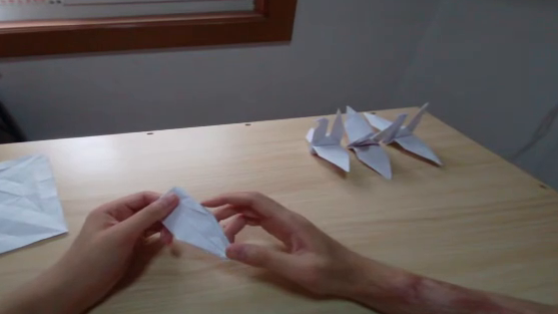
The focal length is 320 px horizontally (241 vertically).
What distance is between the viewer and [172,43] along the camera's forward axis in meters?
0.99

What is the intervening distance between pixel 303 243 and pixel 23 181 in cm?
39.4

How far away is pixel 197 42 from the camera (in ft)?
3.32

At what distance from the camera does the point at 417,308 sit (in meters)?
0.28

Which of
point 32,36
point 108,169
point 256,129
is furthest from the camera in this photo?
point 32,36

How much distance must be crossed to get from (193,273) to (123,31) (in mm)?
981

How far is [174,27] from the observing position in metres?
0.97

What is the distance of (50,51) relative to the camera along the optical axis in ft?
2.87

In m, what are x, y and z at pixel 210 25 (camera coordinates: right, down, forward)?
(-0.221, -0.559, 0.986)

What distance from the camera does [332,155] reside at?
1.593ft

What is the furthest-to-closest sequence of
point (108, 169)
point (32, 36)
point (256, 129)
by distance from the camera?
point (32, 36), point (256, 129), point (108, 169)

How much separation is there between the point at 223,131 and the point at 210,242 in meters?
0.33

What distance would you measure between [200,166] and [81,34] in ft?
2.63

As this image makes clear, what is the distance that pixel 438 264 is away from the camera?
1.187 feet

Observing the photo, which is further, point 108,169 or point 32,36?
point 32,36

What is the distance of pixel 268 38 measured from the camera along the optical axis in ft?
3.45

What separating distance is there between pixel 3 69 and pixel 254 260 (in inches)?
43.02

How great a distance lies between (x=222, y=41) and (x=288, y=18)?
228mm

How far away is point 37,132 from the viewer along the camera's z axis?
3.307ft

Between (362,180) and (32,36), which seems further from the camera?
(32,36)

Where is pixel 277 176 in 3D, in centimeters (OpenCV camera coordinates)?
(-0.5, 3.7, 47.0)

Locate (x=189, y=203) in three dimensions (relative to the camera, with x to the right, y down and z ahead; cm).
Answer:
(-8.6, 5.9, 29.9)
